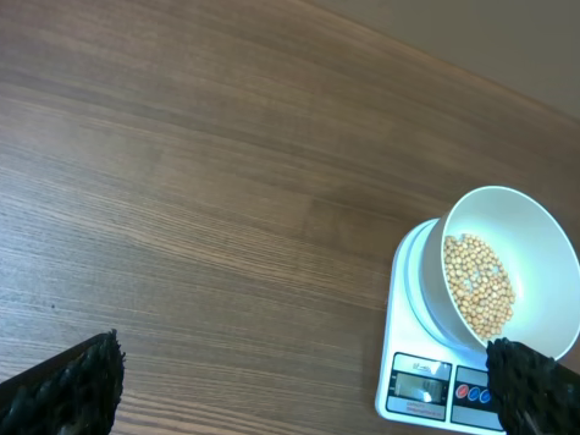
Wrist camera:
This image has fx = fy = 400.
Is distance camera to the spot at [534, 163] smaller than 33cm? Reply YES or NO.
NO
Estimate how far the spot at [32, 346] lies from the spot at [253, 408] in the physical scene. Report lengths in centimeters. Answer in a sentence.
It comes to 18.5cm.
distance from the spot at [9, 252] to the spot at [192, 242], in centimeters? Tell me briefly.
Roughly 14.6cm in a straight line.
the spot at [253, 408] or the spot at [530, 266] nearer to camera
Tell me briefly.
The spot at [253, 408].
